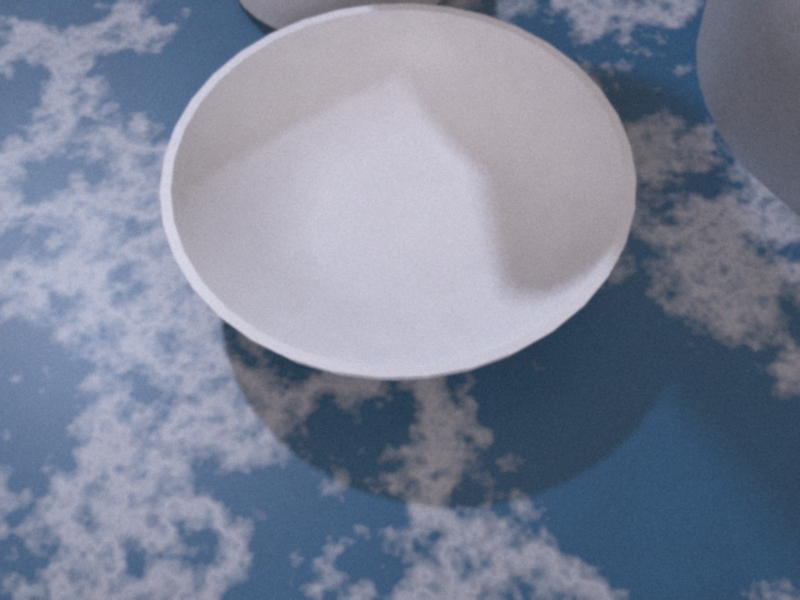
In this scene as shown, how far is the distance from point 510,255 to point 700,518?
94 millimetres

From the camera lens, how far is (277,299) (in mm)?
302

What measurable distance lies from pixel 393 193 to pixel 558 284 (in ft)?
0.21

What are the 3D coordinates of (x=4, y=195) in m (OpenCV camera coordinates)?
(-0.128, -0.034, 0.336)

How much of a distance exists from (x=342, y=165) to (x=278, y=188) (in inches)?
0.89

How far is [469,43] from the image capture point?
333 millimetres

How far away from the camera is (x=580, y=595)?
264 mm

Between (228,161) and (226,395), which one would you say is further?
(228,161)

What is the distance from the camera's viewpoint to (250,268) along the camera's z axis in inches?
12.05

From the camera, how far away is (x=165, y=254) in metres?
0.32

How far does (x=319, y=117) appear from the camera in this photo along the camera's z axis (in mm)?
337

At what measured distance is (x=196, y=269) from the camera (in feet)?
0.92

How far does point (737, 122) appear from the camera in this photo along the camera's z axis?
1.086ft

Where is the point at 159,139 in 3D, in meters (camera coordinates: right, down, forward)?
(-0.080, -0.054, 0.347)

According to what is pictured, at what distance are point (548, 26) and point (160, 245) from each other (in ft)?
0.52

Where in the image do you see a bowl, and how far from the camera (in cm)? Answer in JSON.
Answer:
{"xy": [398, 191], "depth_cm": 32.9}

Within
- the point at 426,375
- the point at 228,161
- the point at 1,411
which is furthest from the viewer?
the point at 228,161

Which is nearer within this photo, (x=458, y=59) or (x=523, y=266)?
(x=523, y=266)
